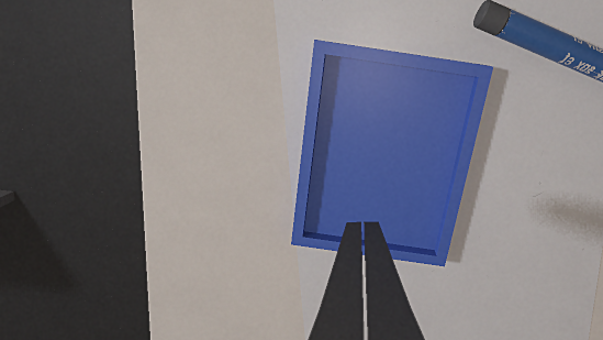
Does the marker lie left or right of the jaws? right
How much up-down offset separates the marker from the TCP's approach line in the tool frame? up: 0.067m
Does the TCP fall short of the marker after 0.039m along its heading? yes
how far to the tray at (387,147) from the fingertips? ~0.092m
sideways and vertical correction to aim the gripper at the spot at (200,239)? left: 0.114m; down: 0.062m
